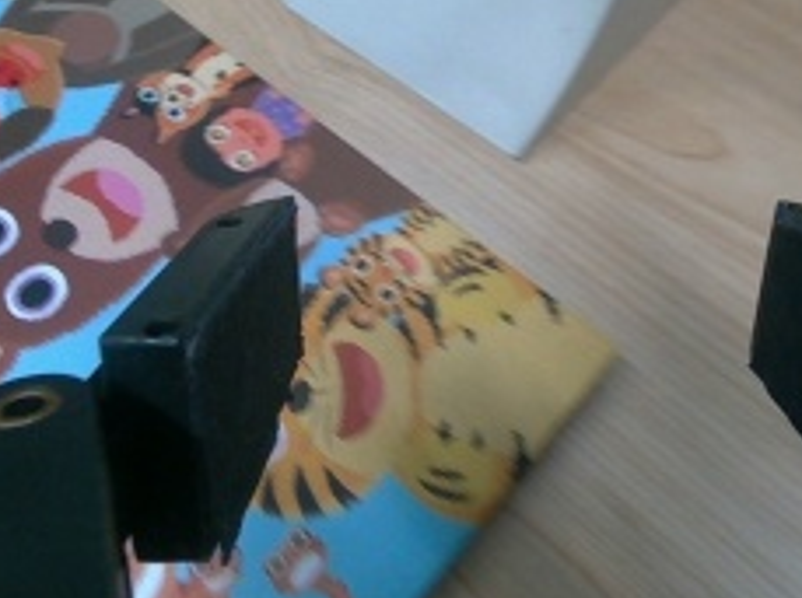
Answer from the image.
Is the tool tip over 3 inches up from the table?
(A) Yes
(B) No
(B)
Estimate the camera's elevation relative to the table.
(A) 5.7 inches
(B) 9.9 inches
(A)
